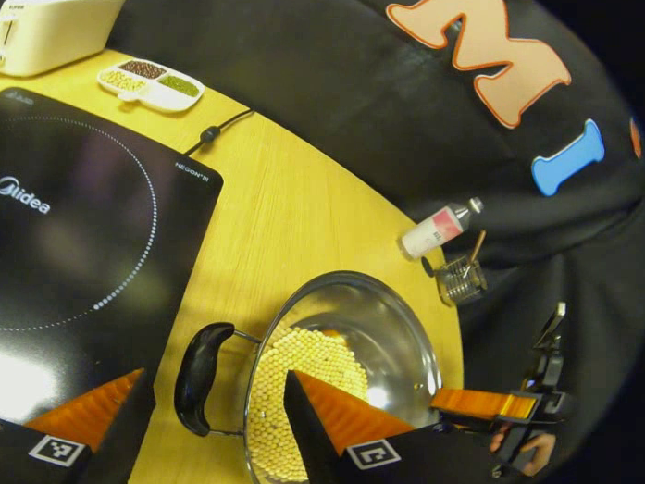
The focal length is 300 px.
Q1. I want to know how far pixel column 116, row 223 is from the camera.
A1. 15.4 centimetres

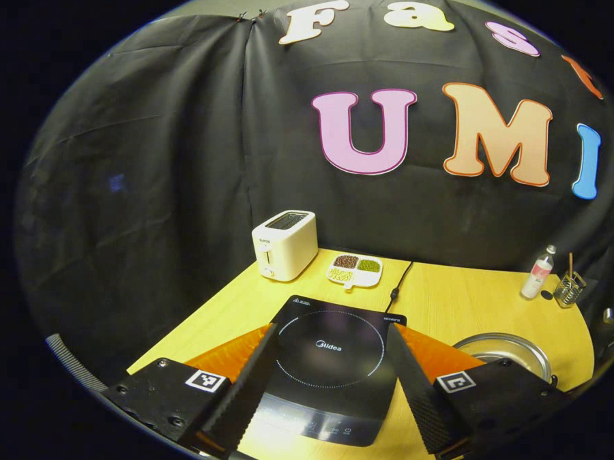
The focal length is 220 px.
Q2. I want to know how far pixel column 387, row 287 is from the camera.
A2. 52.0 centimetres

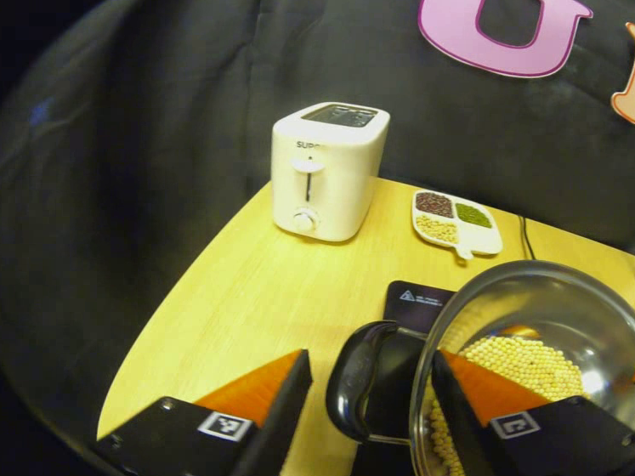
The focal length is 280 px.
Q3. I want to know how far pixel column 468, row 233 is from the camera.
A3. 36.0 centimetres

